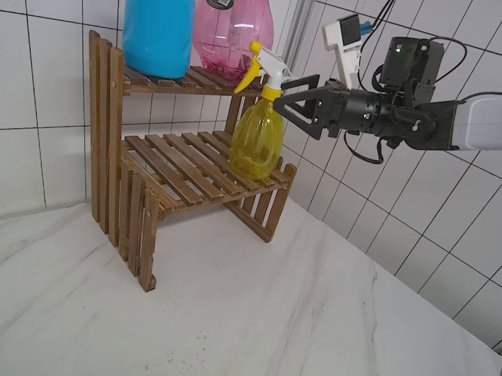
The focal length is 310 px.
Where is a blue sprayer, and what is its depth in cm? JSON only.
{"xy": [158, 29], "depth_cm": 39.8}
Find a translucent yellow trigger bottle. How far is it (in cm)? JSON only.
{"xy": [257, 141], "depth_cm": 51.8}
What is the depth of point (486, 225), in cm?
58.8
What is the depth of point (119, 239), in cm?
50.9
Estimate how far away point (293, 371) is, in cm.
43.9
